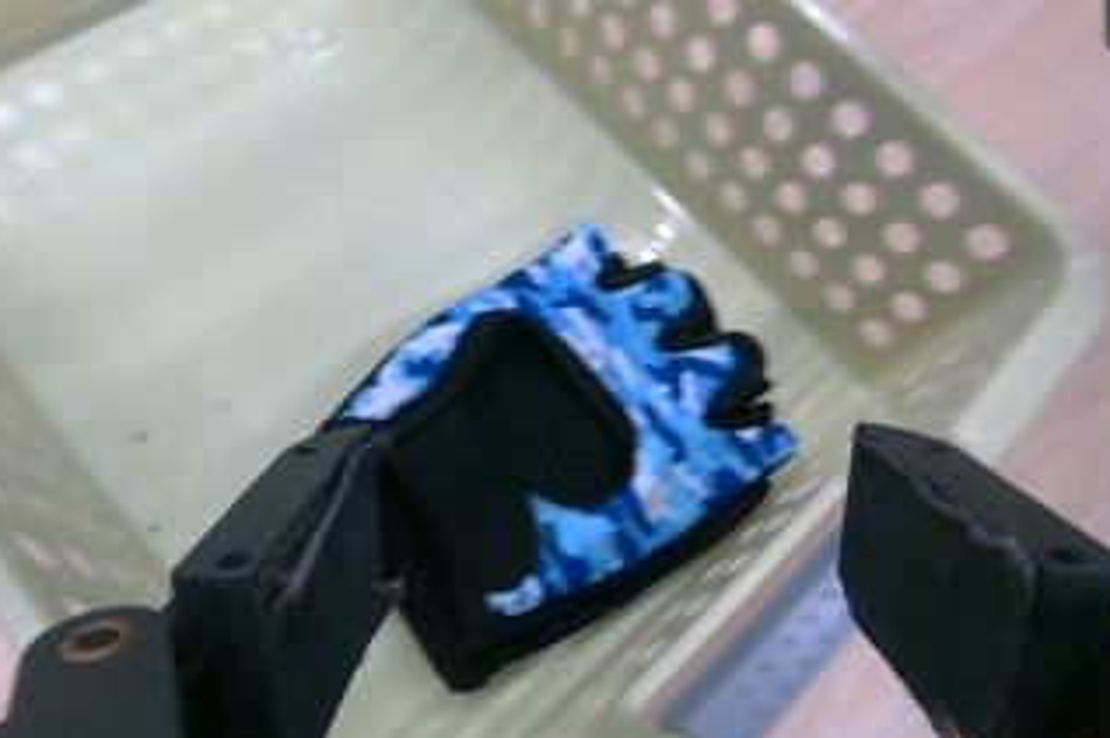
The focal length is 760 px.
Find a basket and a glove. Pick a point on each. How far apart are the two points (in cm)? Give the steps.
Basket: at (159, 201), depth ≈ 23.1 cm
Glove: at (586, 449), depth ≈ 19.6 cm
Offset in the image plane ≈ 14.9 cm
Depth offset = 23.1 − 19.6 = 3.5 cm
Total distance = √(offset in the image plane² + depth offset²) = √(14.9² + 3.5²) = 15.3 cm
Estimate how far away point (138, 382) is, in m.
0.210
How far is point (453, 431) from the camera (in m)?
0.183
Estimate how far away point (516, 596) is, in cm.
17.9
